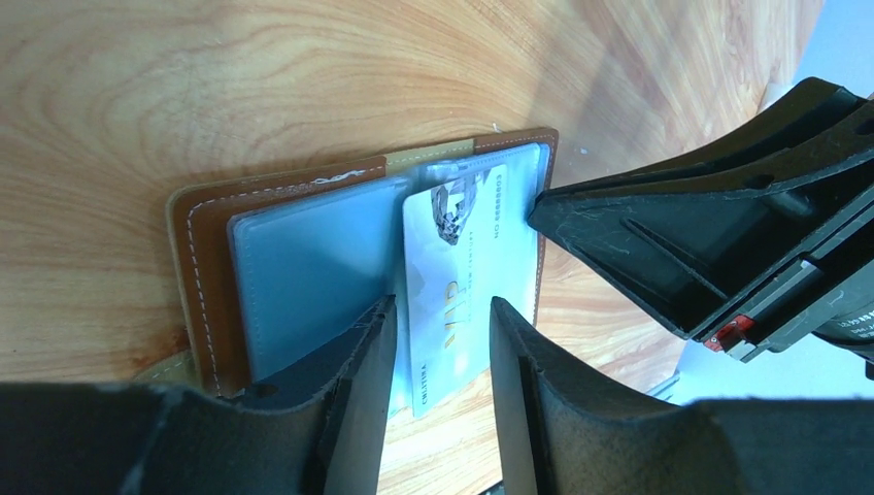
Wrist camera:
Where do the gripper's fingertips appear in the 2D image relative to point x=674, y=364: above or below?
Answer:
Above
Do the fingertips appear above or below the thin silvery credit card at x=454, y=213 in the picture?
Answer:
Below
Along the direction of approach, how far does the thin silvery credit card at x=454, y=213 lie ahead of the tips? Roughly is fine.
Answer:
2 centimeters
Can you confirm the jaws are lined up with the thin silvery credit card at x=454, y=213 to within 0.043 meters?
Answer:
Yes
